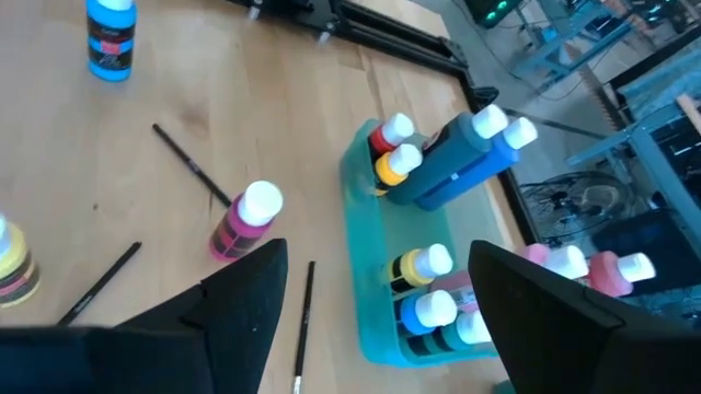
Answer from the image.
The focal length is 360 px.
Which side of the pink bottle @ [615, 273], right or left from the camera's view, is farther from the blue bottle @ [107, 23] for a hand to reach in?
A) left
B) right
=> B
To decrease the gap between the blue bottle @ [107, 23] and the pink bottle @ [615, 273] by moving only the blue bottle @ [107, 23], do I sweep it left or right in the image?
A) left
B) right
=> B
